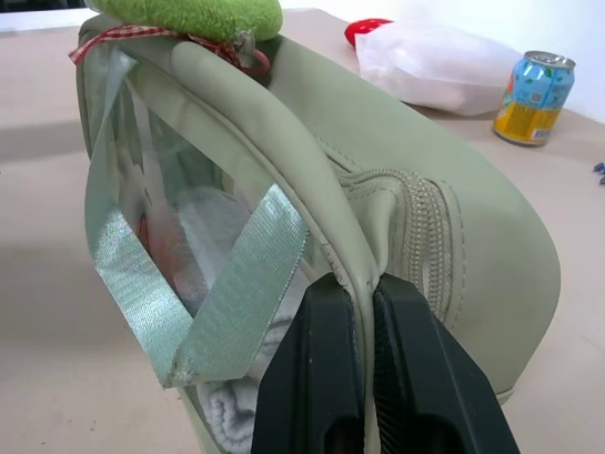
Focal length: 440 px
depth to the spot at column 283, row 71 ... 17 centimeters
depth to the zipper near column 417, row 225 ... 11 centimeters
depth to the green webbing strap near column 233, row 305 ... 13 centimeters
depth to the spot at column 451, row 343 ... 7 centimeters
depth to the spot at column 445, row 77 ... 50 centimeters
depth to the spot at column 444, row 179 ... 12 centimeters
